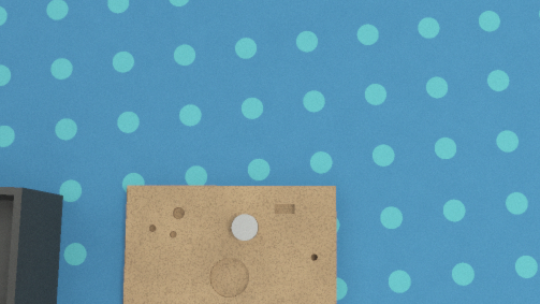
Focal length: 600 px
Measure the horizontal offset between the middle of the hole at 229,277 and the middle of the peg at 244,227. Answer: 3.9 cm
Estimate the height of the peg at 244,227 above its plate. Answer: 0.9 cm
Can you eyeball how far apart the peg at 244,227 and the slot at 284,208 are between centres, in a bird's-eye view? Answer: 3.2 cm
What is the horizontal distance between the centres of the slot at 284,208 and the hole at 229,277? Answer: 6.5 cm
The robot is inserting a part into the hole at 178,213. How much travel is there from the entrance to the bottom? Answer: 0.5 cm
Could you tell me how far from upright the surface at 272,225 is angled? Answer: 90°
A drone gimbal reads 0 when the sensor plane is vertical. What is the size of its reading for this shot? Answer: 80°
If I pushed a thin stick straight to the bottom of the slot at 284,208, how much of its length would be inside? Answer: 0.4 cm
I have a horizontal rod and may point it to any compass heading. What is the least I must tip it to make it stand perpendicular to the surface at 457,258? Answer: 90°
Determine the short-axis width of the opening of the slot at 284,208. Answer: 0.7 cm
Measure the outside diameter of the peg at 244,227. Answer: 1.9 cm
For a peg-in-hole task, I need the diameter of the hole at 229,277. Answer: 2.9 cm
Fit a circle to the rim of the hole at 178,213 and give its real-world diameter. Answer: 0.9 cm
